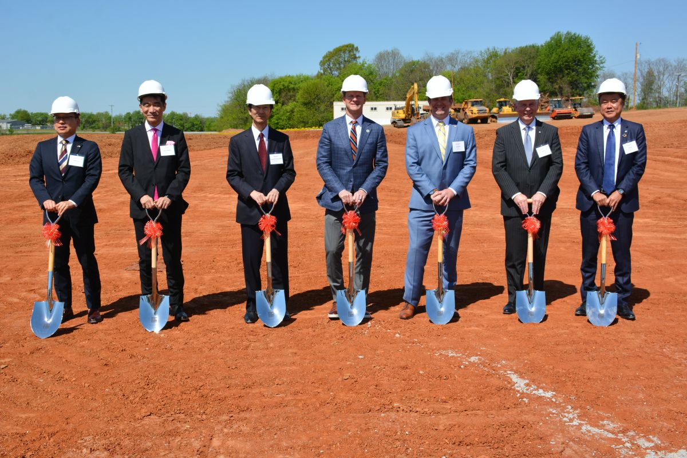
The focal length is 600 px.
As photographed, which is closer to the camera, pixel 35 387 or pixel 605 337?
pixel 35 387

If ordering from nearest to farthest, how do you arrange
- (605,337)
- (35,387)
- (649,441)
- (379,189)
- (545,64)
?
(649,441)
(35,387)
(605,337)
(379,189)
(545,64)

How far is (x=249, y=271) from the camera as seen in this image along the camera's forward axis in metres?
6.36

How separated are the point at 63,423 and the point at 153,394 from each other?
65 cm

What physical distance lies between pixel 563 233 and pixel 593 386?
6.95m

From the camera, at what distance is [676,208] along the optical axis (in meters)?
13.8

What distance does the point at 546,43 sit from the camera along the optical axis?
7256 centimetres

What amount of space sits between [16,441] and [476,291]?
17.2 feet

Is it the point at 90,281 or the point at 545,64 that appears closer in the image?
the point at 90,281

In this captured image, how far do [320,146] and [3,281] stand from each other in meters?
5.05

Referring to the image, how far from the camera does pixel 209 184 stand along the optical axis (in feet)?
58.6

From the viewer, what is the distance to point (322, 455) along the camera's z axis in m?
3.74

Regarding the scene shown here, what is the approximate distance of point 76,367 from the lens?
515 centimetres

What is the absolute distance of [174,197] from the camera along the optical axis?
6129 millimetres

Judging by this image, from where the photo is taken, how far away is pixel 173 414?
4.27m

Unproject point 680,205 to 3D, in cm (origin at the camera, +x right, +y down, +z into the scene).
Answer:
(791, -54, 1405)

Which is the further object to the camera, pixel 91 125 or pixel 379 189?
pixel 91 125

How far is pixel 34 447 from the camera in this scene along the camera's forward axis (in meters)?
3.86

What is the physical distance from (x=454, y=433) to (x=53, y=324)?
417 centimetres

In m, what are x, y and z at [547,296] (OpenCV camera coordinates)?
(2.43, 0.81, 7.15)

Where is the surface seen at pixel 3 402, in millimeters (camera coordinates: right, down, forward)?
(-2564, 1305, 4516)

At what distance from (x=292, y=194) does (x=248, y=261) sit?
9.98 metres

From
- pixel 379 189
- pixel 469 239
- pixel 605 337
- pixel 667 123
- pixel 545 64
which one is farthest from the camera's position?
pixel 545 64
